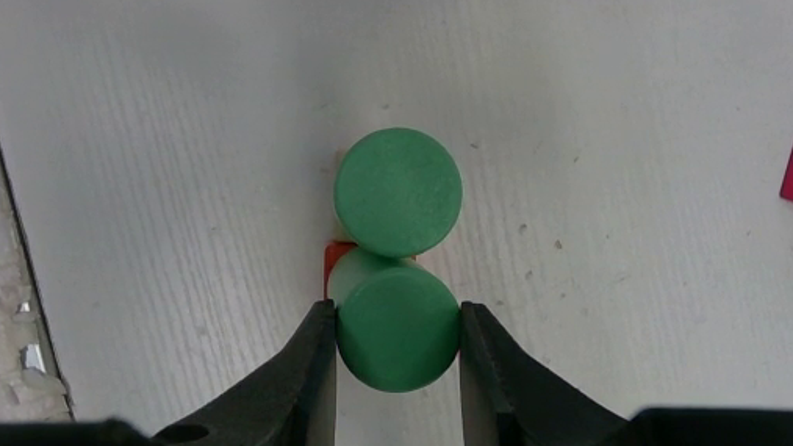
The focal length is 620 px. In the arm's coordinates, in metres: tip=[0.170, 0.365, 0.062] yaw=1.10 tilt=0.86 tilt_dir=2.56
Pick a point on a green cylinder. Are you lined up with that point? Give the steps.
Green cylinder: pixel (396, 330)
Spot straight below the gripper: (405, 301)
Error right in the image ≈ -0.003 m
Error up in the image ≈ -0.005 m
Image right, in the arm's axes = (cos(yaw), sin(yaw)) = (cos(1.10), sin(1.10)) = (0.454, 0.891)
Image up, in the arm's axes = (-sin(yaw), cos(yaw)) = (-0.891, 0.454)
Move = error right × image right + error up × image up = -0.003 × (0.454, 0.891) + (-0.005) × (-0.891, 0.454) = (0.003, -0.005) m
Target = tip + move = (0.170, 0.365) + (0.003, -0.005) = (0.173, 0.360) m
Distance to move = √(0.003² + (-0.005)²) = 0.006 m
Lined up (within 0.02 m)? 0.006 < 0.02, so yes
